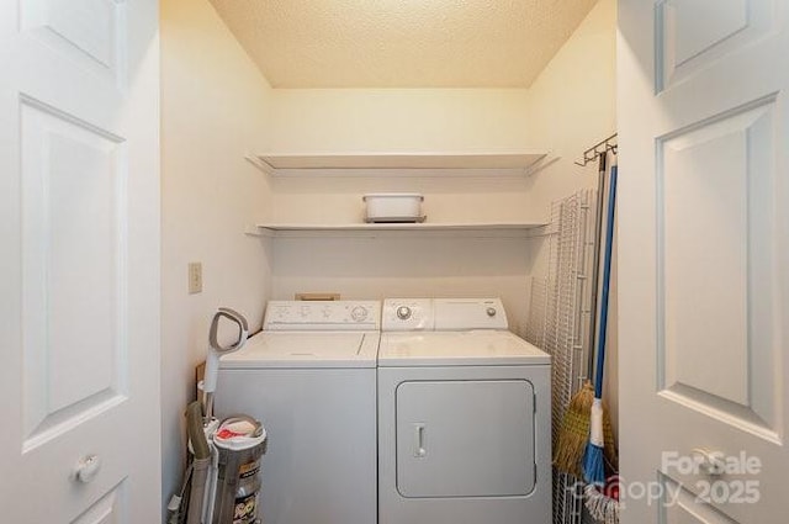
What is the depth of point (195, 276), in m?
1.568
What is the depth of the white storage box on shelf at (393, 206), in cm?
224.0
